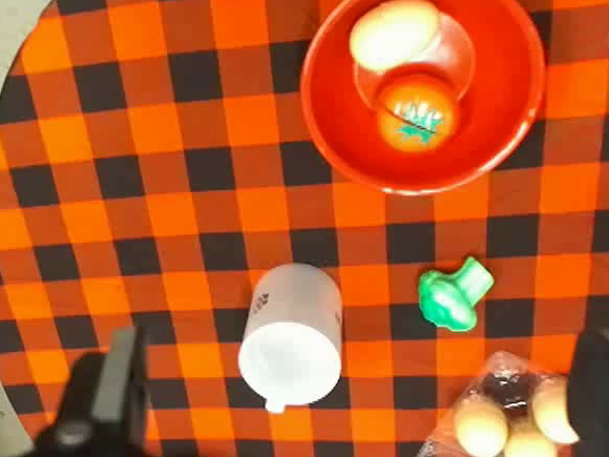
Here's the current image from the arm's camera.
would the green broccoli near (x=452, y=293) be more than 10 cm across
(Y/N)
N

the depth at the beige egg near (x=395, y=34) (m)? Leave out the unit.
0.541

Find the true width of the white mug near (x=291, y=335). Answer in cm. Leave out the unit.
7.9

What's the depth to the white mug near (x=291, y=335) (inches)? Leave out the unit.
24.2

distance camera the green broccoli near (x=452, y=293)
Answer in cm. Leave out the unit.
65.2

